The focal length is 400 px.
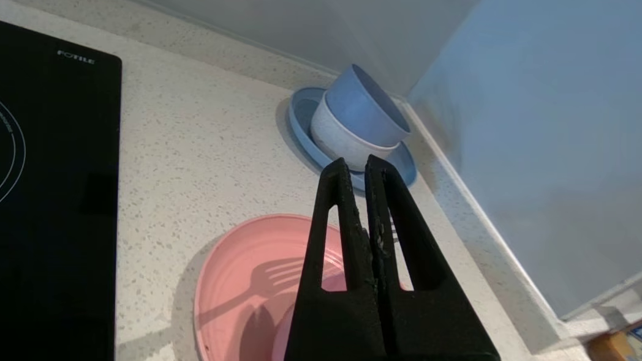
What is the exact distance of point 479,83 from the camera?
59.6cm

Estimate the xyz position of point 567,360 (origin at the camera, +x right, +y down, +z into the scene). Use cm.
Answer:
(30.2, 22.1, 47.3)

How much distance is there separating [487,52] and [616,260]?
0.328 m

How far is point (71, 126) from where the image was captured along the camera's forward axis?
1.088 ft

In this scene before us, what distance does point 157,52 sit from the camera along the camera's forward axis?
0.483 metres

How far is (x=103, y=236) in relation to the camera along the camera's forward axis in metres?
0.278

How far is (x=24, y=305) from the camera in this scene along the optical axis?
0.221 meters

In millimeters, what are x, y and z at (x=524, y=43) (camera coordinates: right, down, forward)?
(274, -186, 545)

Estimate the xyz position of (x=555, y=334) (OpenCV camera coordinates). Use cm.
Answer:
(26.3, 17.3, 43.5)

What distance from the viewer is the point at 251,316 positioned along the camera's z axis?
11.61 inches

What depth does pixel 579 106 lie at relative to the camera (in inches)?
18.94

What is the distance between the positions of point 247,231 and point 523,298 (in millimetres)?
352

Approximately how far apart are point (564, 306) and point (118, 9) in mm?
632

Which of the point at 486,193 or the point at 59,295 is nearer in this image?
the point at 59,295

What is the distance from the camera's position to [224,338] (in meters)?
0.271

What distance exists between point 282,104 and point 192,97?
0.428 ft

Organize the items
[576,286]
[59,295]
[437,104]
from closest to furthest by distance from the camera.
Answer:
[59,295], [576,286], [437,104]

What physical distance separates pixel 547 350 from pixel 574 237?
13.7 centimetres

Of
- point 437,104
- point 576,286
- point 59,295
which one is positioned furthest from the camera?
point 437,104

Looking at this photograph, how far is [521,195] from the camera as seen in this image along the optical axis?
20.79 inches

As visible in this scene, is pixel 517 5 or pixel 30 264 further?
pixel 517 5

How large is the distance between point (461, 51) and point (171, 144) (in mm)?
467

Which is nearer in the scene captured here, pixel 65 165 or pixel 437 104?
pixel 65 165
